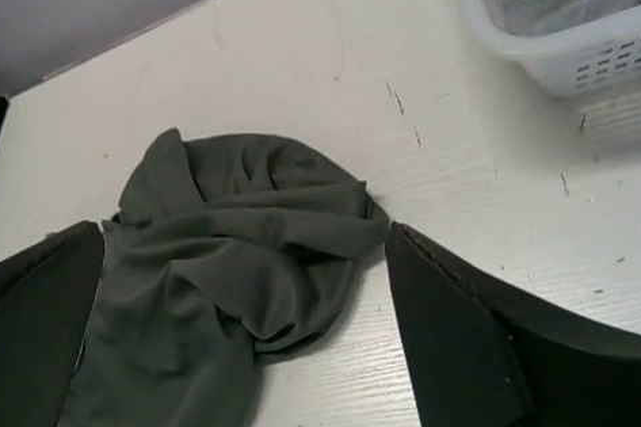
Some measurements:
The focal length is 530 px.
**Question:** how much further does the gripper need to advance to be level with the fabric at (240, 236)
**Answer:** 12.5 cm forward.

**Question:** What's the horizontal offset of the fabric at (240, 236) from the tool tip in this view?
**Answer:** From here, 1.3 cm to the left.

